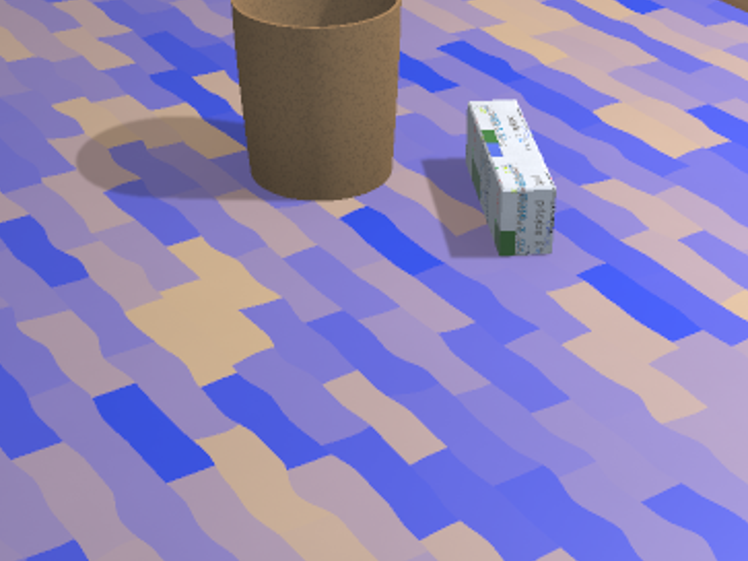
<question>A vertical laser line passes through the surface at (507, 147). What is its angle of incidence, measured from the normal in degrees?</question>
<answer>about 0 deg</answer>
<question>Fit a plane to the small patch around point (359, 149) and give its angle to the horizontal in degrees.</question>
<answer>about 86 deg</answer>
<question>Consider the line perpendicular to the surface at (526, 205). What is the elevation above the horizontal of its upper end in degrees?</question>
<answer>about 0 deg</answer>
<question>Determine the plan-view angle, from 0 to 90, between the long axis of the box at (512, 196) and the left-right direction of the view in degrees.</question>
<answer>about 84 deg</answer>
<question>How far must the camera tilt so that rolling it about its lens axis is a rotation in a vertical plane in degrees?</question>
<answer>about 31 deg</answer>
